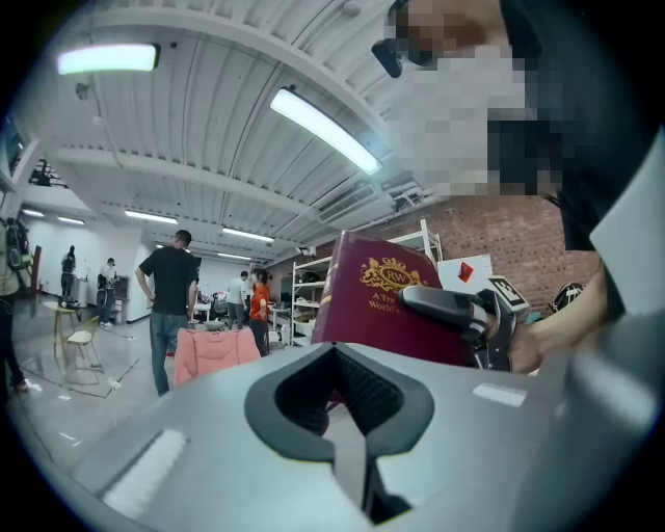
How far would I have to move to get from the armchair at column 213, row 353 to point column 407, row 177 in a straight line? A rough figure will do.

~3.1 m

How far into the scene is the armchair at column 213, row 353, counting from the camera? A rough figure will do.

~1.0 m

Which of point column 197, row 195 and the book at column 379, row 301 is the camera farther from?

Point column 197, row 195

Is point column 386, row 145 less than 0.8 m away from where the picture was taken?

No

Report the depth value at point column 284, row 295. A rough figure will do.

~4.6 m

depth from camera for point column 235, row 223
A rough figure will do.

~3.6 m

